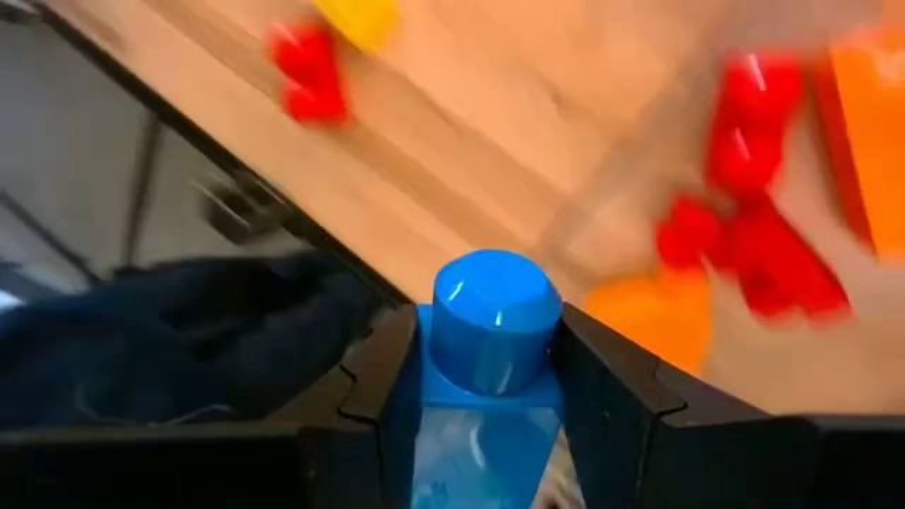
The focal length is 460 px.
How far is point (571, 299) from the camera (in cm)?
31.1
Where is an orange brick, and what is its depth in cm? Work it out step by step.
Location: (859, 77)
Edges: (859, 33), (859, 236)
Size in pixels = 236 - 33 = 203 px
Physical size ≈ 9.4 cm
Depth = focal length · physical size / size in pixels = 460 · 9.4 / 203 = 21.3 cm
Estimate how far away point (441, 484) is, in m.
0.10
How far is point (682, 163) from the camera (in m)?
0.26
